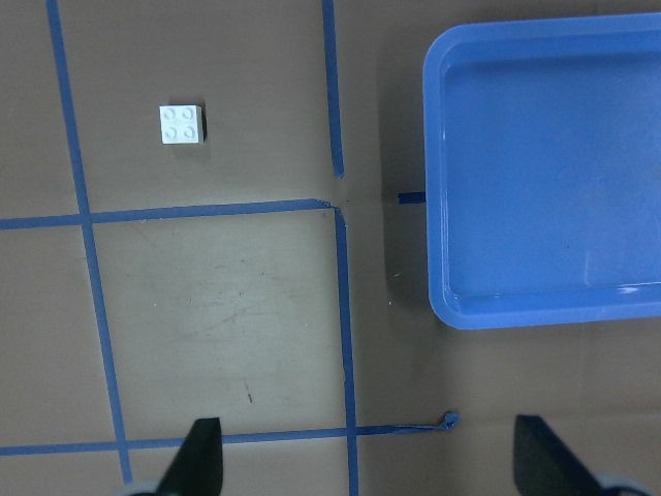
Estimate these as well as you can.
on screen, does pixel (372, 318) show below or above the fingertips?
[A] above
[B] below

A

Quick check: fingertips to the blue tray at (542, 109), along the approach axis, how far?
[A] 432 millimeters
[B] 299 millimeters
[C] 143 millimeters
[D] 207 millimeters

B

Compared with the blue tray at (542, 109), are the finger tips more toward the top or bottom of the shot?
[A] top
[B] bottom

B

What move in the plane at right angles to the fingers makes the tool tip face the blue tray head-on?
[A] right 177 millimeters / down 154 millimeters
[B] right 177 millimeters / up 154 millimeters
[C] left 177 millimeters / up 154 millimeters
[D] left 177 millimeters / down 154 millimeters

B

